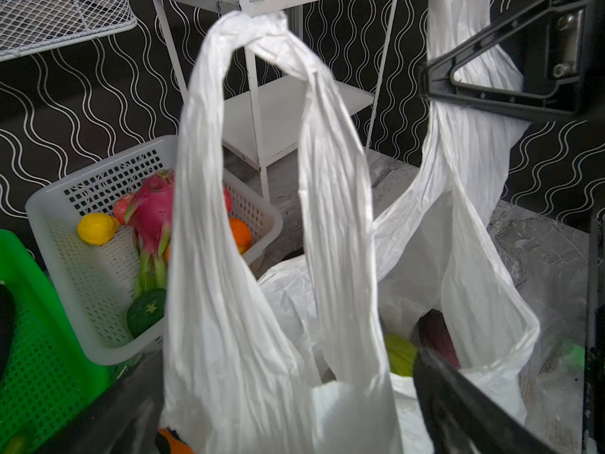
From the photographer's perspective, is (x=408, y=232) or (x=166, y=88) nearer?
(x=408, y=232)

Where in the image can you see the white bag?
(355, 429)

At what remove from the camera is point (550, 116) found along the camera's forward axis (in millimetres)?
153

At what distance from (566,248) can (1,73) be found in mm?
903

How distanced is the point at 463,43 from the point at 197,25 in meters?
0.541

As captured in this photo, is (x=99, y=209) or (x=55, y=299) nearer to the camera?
(x=55, y=299)

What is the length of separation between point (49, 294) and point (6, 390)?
0.424 ft

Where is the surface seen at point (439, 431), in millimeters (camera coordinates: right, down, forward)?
(38, 53, 80)

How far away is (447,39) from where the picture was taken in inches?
5.91

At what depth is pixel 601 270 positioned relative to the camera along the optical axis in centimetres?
46.2

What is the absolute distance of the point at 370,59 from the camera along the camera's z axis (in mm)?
609

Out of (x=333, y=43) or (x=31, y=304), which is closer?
(x=31, y=304)

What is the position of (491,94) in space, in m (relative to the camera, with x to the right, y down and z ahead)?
(0.108, -0.071, 0.155)

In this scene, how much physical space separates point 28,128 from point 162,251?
0.262 meters

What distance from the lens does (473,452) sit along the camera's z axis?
0.220 feet

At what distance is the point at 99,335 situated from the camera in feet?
0.933

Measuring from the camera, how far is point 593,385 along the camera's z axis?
35.3cm

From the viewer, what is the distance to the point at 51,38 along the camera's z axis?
0.259 metres
